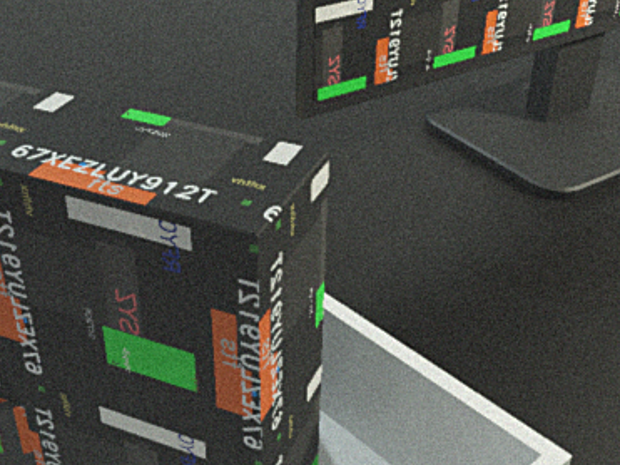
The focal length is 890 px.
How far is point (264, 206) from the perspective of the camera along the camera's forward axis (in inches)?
12.01

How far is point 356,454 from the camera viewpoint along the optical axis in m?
0.462

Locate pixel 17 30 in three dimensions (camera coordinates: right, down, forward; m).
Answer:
(-0.313, -0.215, 0.946)

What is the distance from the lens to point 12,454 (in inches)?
16.17

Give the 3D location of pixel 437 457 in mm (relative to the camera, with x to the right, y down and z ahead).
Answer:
(61, 108, 424)

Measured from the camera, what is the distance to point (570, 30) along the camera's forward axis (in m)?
0.711

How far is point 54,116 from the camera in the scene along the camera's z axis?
359 mm

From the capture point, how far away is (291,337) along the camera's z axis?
34.9cm

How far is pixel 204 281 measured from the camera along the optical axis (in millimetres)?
311

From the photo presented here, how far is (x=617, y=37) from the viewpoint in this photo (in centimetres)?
96.1

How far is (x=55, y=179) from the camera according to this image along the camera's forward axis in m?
0.317

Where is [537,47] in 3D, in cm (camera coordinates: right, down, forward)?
(17.8, -14.5, 69.7)

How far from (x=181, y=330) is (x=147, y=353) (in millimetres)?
24
